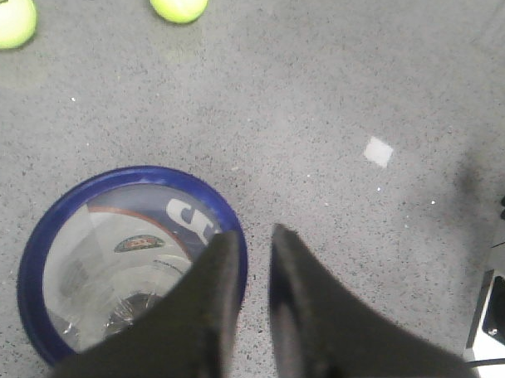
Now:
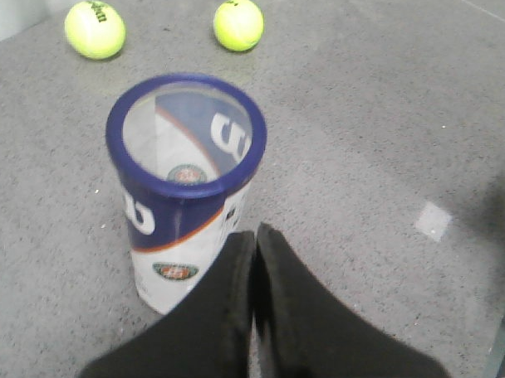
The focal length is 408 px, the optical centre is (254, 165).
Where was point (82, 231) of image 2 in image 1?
hidden
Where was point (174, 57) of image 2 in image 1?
[104, 37]
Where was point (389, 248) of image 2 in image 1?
[363, 252]
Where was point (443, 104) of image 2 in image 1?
[410, 73]
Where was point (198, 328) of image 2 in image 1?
on the gripper
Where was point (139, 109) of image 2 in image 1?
[65, 228]
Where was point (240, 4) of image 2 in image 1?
out of view
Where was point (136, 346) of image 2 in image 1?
on the gripper
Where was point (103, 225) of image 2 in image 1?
hidden
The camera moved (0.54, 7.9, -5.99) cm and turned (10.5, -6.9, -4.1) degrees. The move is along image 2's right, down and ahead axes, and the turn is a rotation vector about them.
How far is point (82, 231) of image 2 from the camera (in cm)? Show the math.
In image 1: hidden, so can't triangulate
Estimated depth ≈ 37.5 cm
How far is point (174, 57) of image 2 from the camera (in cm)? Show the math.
In image 1: (104, 37)
Lens distortion: small
Without the rotation = (104, 37) rotated by (-10.5, 6.9, 4.1) degrees = (169, 111)
Disparity in y = 111 - 57 = 54 px
Pixels from centre = 111 - 165 = -54 px
Depth = (focal length × move down - pixels from centre × move ahead) / disparity = (408 × 7.9 - (-54) × (-5.99)) / 54 = (3223.2 - 323.46) / 54 = 2899.74 / 54 = 53.7 cm
